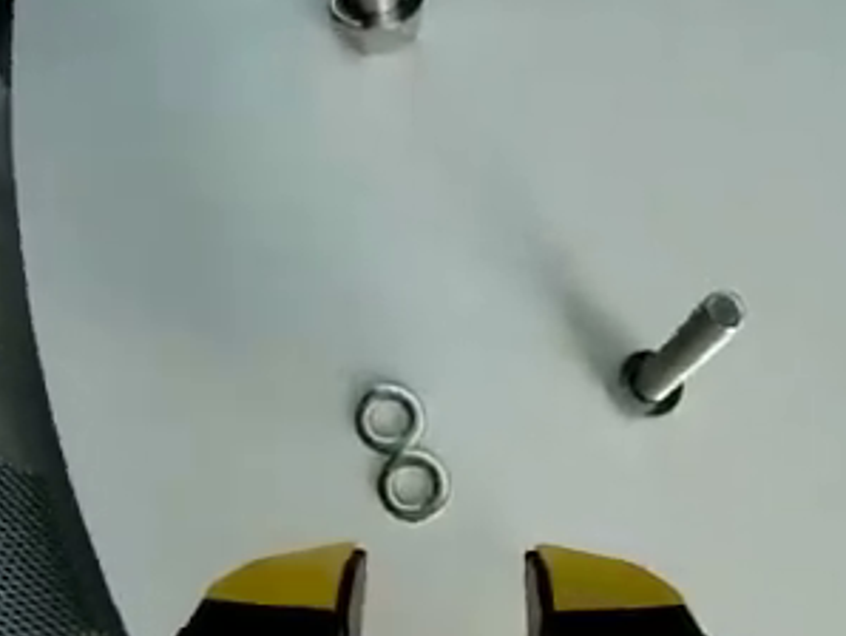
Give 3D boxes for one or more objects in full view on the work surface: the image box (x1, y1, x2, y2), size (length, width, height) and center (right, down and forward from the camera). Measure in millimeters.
- silver metal bolt: [622, 292, 747, 415]; [17, 10, 62]; [60, 12, 134] mm

